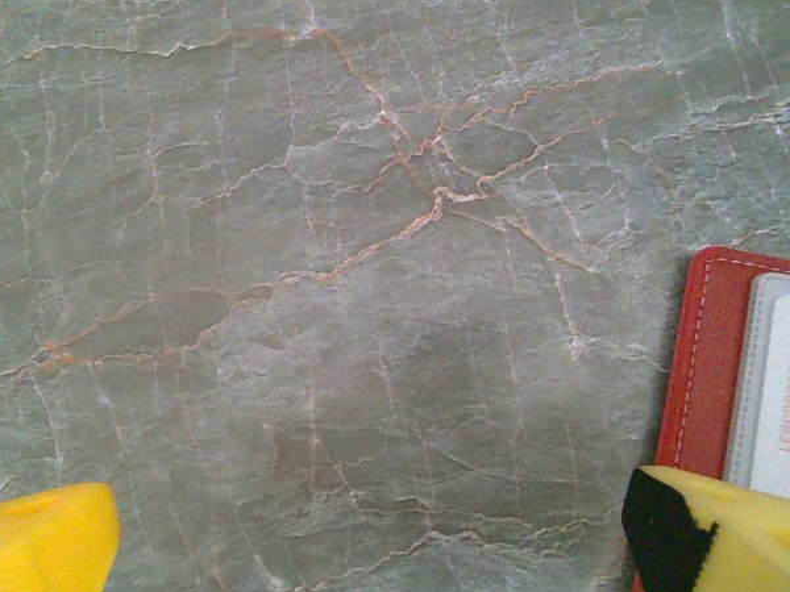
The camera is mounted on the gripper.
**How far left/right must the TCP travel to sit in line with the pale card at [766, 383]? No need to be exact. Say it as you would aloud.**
Right nine centimetres

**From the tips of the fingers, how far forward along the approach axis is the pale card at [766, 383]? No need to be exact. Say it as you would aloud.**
Three centimetres

